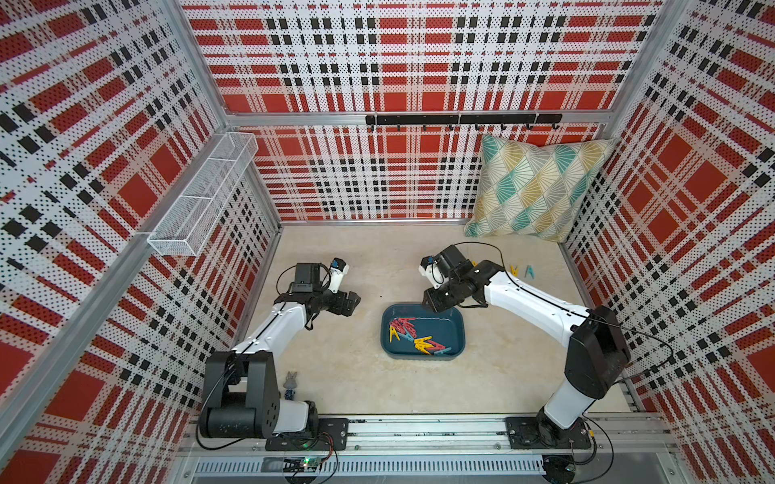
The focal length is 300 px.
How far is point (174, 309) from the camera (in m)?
0.729
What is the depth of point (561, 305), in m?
0.505
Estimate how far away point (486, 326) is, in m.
0.938
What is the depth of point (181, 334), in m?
0.751
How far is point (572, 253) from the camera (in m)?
1.185
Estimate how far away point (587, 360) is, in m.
0.447
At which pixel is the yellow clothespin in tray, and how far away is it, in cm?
(421, 344), 89.7 cm
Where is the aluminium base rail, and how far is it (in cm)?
(396, 452), 73.9 cm
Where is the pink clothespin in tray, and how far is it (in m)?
(402, 324), 0.936 m
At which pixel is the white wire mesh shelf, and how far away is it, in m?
(186, 226), 0.705 m
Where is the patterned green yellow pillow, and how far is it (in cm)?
(526, 191), 96.5 cm
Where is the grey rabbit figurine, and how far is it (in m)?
(290, 383), 0.814 m
